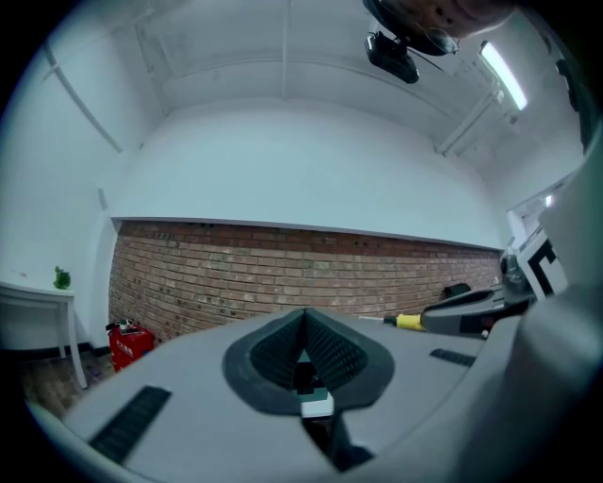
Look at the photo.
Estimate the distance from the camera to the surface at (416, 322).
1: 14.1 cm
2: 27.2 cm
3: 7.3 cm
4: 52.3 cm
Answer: 1
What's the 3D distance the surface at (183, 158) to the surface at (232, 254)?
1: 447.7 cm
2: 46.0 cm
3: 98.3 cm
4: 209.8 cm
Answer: 3
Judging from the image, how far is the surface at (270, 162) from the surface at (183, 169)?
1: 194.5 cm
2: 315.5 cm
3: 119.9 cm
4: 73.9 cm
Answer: 4
